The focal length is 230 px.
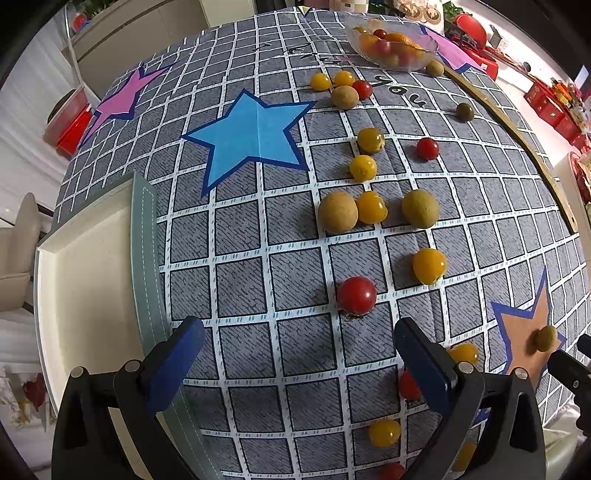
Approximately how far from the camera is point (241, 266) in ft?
0.496

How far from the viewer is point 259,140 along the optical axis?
0.586ft

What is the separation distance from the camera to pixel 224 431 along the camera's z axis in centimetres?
12.0

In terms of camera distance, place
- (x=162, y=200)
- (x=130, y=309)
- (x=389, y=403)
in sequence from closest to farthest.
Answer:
(x=389, y=403), (x=130, y=309), (x=162, y=200)

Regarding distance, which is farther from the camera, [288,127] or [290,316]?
[288,127]

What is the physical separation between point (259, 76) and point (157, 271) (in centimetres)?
23.7

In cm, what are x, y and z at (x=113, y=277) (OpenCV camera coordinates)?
(-16.4, 2.3, 15.3)

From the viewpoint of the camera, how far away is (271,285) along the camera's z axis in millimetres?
146

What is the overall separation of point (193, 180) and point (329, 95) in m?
0.157

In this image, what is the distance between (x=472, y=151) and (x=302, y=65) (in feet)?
0.710

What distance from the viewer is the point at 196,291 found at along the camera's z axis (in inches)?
5.85

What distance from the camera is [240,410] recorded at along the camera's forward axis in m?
0.124

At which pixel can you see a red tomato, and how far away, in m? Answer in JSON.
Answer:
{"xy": [357, 296], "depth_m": 0.122}

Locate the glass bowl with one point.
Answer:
[425, 61]

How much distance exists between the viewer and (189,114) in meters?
0.201

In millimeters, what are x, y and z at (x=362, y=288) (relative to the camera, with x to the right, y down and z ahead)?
(36, 21, 123)

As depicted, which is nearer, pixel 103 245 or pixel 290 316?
pixel 290 316

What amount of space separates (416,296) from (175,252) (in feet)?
0.583

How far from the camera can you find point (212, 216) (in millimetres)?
163
